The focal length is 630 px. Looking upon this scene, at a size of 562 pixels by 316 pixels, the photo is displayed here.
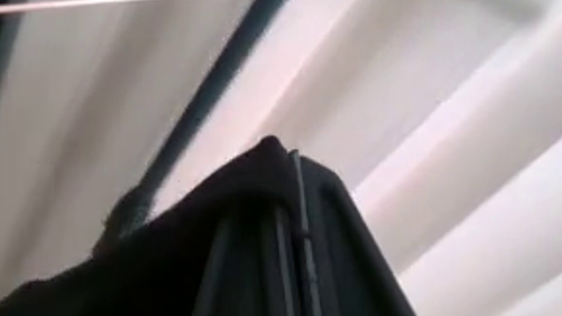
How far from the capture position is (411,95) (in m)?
0.721

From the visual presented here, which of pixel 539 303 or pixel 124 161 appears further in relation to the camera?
pixel 539 303

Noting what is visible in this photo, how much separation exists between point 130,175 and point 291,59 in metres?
0.248

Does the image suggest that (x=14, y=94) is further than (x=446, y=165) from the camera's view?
No

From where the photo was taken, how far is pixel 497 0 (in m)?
0.651

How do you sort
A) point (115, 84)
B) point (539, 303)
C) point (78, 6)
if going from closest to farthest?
1. point (78, 6)
2. point (115, 84)
3. point (539, 303)

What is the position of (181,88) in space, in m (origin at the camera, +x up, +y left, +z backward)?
(0.077, 0.111, -0.709)

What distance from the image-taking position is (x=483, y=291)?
3.081 feet

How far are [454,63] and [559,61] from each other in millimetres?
119

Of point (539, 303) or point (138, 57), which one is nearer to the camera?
point (138, 57)

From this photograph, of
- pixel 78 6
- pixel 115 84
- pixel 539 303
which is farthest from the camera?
pixel 539 303

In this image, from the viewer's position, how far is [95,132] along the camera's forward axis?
811 mm

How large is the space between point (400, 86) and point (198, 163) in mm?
290

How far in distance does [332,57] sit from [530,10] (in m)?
0.219

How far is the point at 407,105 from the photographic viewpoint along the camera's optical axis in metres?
0.725

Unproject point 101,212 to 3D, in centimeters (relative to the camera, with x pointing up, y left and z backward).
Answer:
(-7.5, 24.2, -84.0)

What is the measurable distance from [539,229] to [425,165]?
18.8 cm

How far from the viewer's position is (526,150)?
2.501 ft

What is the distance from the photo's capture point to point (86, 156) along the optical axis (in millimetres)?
832

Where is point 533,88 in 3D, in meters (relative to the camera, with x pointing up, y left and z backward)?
(0.076, -0.283, -0.729)

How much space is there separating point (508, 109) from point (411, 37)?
15.0cm

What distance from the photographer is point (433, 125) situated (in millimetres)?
735

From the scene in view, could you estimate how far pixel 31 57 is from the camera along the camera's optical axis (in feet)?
2.262
